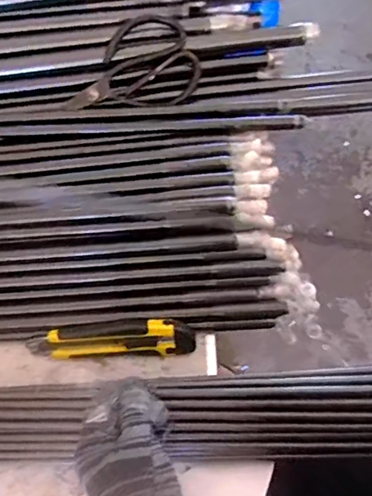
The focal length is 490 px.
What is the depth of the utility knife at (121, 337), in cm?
47.5
